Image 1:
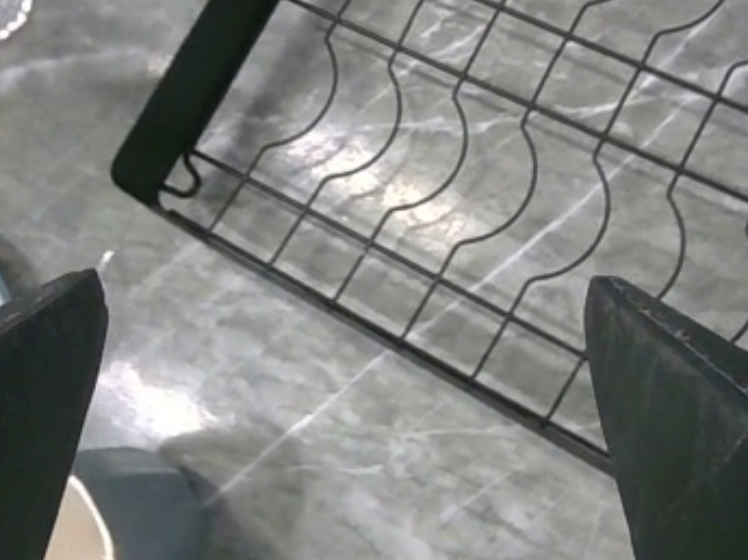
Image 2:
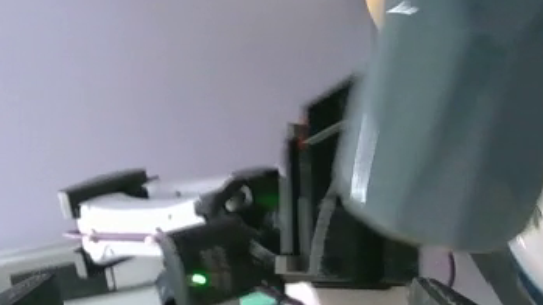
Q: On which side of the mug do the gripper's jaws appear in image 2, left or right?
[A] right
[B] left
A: B
